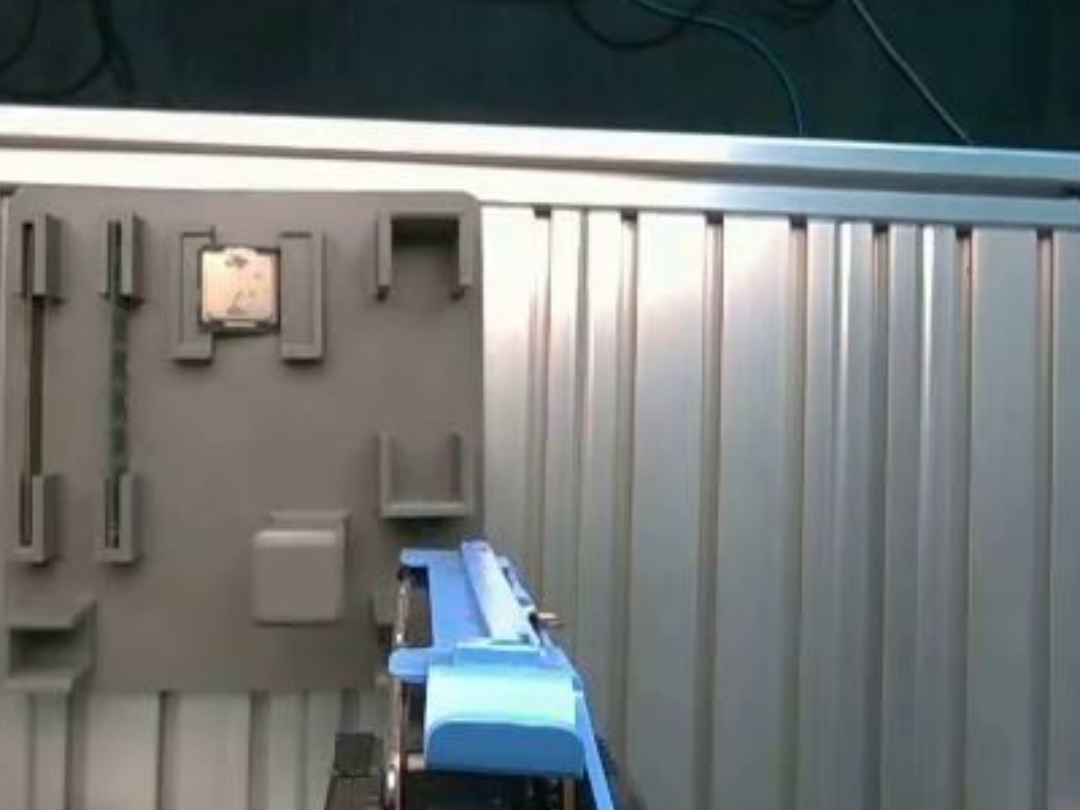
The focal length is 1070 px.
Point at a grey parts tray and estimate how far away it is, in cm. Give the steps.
Pixel: (244, 406)
Endpoints: (236, 690), (244, 196)
Size in pixels = sqrt((244 - 236)**2 + (690 - 196)**2) = 494 px
Physical size ~ 21.3 cm
Distance = focal length * physical size / size in pixels = 1070 * 21.3 / 494 = 46.1 cm
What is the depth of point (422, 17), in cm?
131.9
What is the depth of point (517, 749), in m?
0.117
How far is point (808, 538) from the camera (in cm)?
48.3
